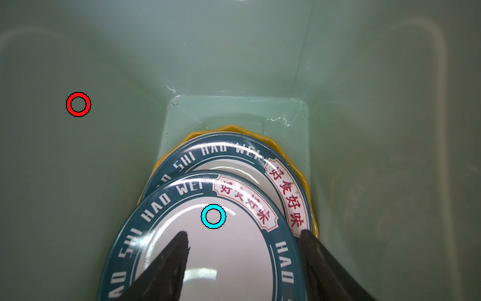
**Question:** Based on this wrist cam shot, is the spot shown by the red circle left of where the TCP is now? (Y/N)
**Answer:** Y

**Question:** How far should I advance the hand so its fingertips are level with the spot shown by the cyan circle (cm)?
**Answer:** 6.3 centimetres

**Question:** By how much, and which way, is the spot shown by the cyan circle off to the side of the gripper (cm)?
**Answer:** left: 2.9 centimetres

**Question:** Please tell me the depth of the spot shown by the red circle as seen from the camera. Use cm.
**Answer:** 13.6 centimetres

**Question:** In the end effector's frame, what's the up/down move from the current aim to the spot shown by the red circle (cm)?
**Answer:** up: 5.3 centimetres

